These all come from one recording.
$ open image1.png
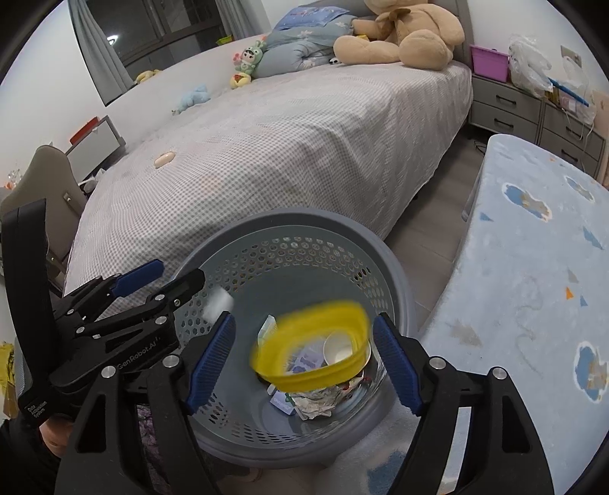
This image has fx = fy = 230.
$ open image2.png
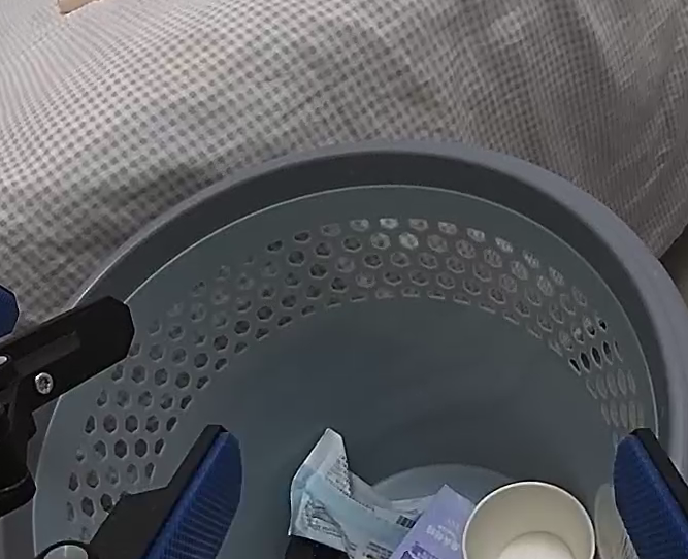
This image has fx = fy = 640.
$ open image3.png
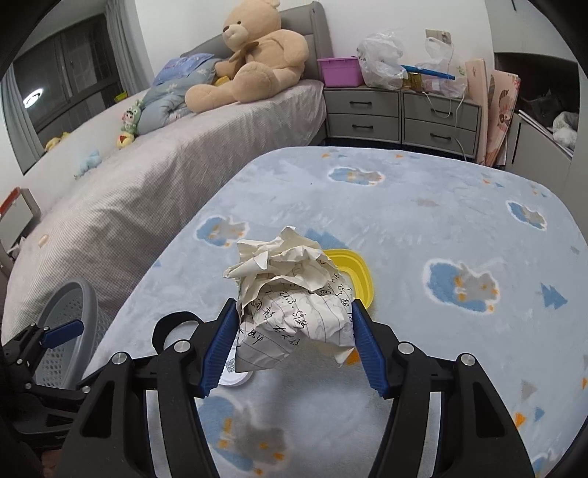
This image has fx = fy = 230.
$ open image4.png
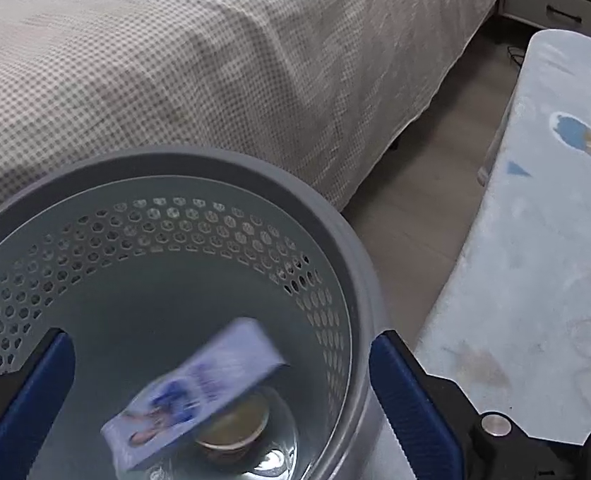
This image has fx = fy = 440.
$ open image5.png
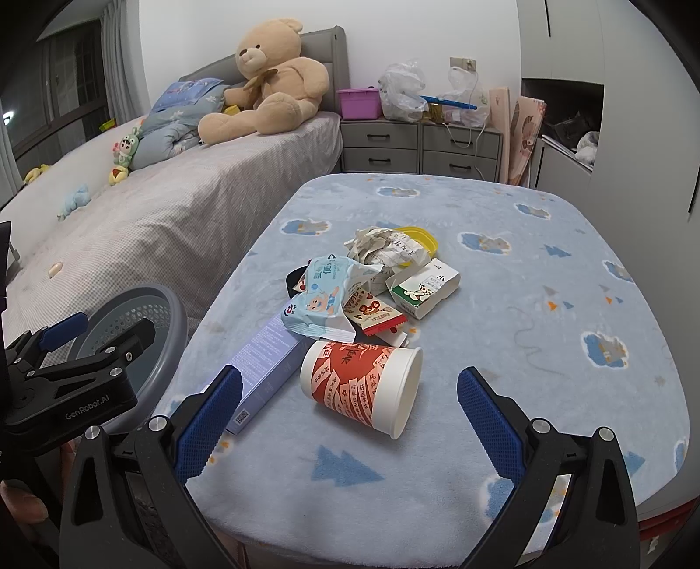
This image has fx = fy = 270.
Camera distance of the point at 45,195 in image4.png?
around 25.3 cm
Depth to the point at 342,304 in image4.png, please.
around 21.0 cm
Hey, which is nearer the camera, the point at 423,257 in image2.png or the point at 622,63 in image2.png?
the point at 423,257 in image2.png
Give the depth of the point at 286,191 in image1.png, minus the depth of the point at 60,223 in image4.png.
7.5 cm
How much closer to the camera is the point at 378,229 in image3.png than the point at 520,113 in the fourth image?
7.0 cm
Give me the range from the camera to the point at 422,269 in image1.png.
around 65.2 cm
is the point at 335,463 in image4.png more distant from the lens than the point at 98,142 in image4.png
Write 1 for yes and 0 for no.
0
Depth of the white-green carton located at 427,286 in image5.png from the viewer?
around 28.1 cm
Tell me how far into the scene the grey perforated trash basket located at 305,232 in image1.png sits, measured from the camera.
around 27.6 cm
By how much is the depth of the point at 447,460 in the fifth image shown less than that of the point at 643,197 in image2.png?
36.3 cm
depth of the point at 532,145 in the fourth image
around 28.2 cm
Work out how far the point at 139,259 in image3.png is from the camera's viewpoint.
around 46.9 cm
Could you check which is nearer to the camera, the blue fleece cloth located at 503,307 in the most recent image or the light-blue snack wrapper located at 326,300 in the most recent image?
the light-blue snack wrapper
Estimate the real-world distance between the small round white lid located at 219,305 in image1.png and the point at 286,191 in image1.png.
around 19.3 cm
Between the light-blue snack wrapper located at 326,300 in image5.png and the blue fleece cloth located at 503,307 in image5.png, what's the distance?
around 21.0 cm
